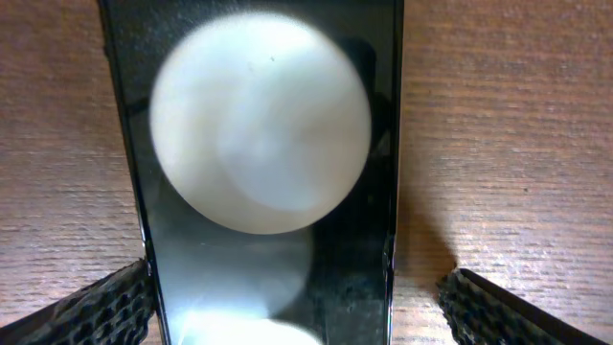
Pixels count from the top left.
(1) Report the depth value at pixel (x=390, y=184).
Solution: roughly 88 millimeters
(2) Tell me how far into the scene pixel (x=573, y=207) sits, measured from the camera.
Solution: roughly 91 millimeters
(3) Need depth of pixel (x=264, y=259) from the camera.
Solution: roughly 91 millimeters
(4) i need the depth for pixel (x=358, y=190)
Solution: roughly 87 millimeters
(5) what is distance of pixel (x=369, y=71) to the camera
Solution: roughly 80 millimeters
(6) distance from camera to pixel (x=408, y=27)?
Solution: roughly 80 millimeters
